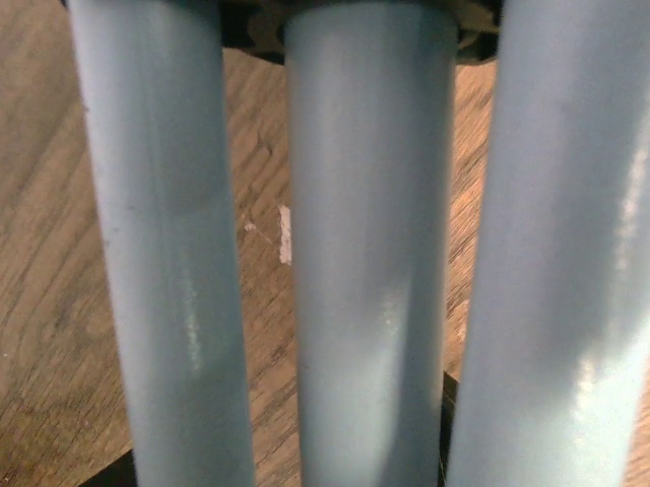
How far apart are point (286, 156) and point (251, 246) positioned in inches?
1.13

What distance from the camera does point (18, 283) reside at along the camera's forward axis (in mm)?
142

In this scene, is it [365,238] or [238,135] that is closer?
[365,238]

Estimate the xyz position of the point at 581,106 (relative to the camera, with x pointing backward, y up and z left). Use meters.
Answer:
(-0.034, 0.012, -0.022)

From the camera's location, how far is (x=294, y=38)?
0.051 m

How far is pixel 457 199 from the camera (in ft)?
0.345

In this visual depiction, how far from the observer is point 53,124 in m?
0.129

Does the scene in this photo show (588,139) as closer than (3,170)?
Yes

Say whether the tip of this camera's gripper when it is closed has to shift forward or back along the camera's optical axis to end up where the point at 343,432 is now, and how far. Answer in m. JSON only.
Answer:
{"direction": "back", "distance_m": 0.040}

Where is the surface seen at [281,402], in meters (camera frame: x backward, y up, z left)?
(-0.126, -0.049, 0.015)

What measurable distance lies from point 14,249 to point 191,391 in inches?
5.19

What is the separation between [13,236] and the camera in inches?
5.49

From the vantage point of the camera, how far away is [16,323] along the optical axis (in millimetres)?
145

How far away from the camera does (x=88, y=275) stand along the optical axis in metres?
0.135

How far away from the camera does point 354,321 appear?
0.052 metres

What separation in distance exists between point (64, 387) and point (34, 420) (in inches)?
0.86

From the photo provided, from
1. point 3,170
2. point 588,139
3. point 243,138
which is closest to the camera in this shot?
point 588,139

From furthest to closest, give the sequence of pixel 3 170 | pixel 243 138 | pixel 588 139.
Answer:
pixel 3 170, pixel 243 138, pixel 588 139

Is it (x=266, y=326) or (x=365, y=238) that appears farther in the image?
(x=266, y=326)

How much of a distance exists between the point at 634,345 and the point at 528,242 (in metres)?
0.014

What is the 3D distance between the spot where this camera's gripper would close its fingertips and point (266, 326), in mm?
36

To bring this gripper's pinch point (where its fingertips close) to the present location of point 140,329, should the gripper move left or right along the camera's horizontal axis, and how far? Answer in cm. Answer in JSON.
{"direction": "left", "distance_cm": 2.4}

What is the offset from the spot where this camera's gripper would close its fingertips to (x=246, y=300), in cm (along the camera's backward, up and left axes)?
(-2.9, 1.8, 2.6)

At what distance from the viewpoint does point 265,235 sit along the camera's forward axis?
0.390ft

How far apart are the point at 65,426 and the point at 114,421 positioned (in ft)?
0.073

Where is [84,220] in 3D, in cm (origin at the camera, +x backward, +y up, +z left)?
(-13.2, 0.9, 8.2)
